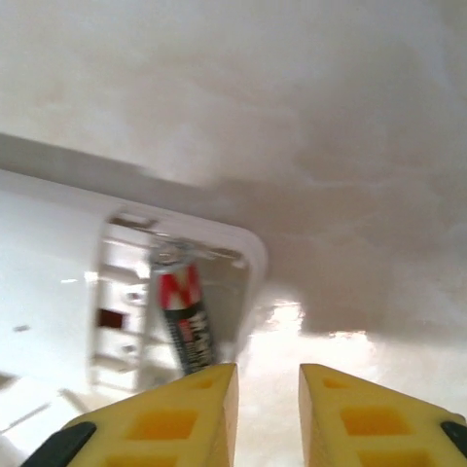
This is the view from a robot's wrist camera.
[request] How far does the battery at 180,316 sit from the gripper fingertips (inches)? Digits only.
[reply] 1.1
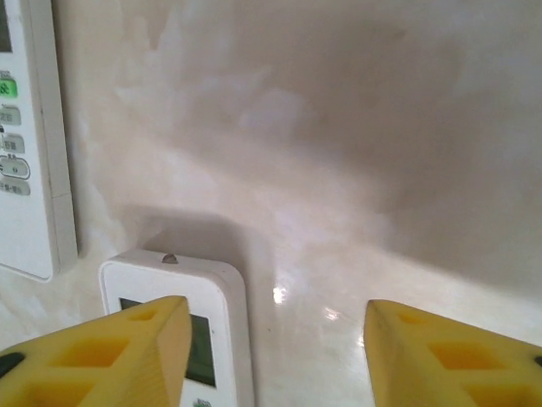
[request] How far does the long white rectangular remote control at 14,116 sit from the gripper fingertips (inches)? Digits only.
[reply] 4.7
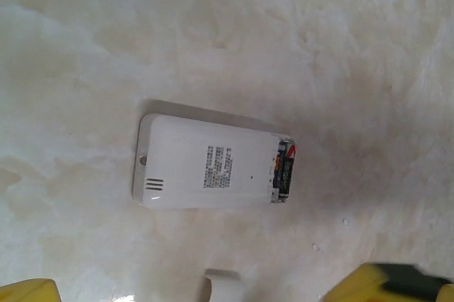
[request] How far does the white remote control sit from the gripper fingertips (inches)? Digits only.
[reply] 5.3
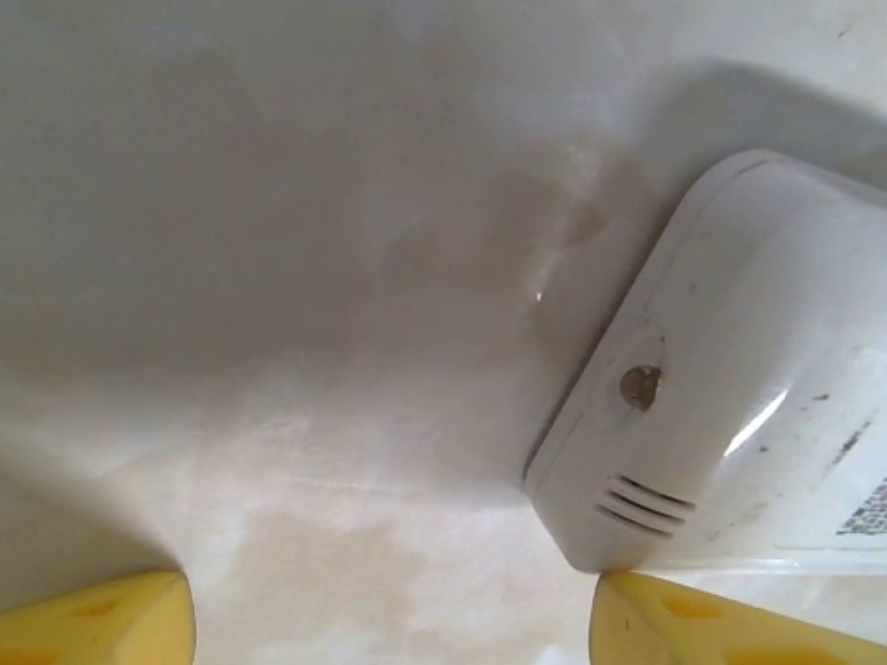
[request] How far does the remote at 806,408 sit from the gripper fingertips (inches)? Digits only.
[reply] 2.1
